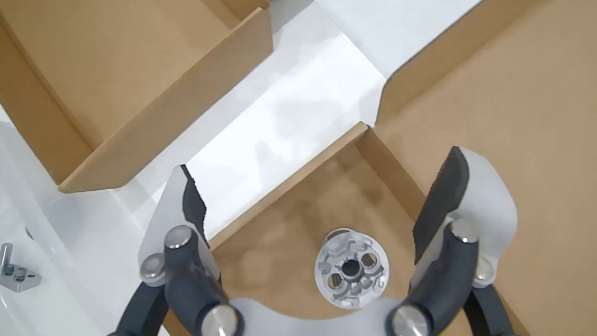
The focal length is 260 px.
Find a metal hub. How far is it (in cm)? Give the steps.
Position in the image: (352, 264)
Edge pixels: (337, 306), (366, 235)
Apparent span = sqrt((366 - 337)**2 + (306 - 235)**2) = 77 px
Actual span ~ 5.7 cm
Distance = focal length * actual span / apparent span = 260 * 5.7 / 77 = 19.2 cm
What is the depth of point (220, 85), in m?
0.242
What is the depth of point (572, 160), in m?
0.161
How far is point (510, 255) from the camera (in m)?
0.181
